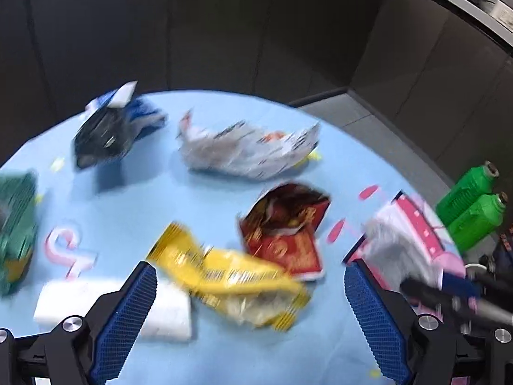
> To pick up the yellow wrapper, how wide is it across?
A. 45 mm
B. 25 mm
A
> What's the range from the camera to the yellow wrapper?
A. 181 mm
B. 390 mm
A
